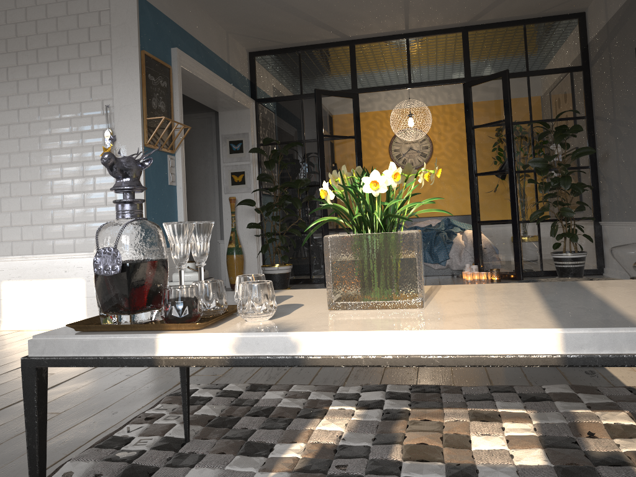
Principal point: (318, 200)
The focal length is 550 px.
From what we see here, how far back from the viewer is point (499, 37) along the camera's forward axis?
647cm

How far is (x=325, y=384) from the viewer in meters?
2.45

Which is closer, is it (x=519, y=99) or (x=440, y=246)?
(x=519, y=99)

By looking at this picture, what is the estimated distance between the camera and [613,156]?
5630 millimetres

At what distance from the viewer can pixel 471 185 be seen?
646 centimetres

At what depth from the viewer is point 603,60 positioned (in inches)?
227

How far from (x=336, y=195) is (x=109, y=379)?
2.01 meters

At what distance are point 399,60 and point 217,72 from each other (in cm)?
224

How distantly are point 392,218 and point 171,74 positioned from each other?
399 centimetres

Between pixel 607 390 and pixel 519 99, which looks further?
pixel 519 99

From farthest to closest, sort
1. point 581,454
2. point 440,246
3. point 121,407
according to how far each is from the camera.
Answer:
1. point 440,246
2. point 121,407
3. point 581,454

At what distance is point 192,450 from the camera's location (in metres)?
1.73

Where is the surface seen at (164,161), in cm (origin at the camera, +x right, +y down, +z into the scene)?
(-130, -34, 463)

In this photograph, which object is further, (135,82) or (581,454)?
(135,82)

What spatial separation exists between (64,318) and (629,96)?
5320mm

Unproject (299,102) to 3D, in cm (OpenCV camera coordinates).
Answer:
(-24, -124, 694)

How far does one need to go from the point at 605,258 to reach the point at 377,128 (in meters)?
4.36

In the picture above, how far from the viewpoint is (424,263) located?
22.8 ft

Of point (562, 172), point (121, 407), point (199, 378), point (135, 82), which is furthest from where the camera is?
point (562, 172)

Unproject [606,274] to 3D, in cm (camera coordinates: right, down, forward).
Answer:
(316, 81, 603)

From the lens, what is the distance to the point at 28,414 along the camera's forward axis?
3.70ft

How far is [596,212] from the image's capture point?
618cm

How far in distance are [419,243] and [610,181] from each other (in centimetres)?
540
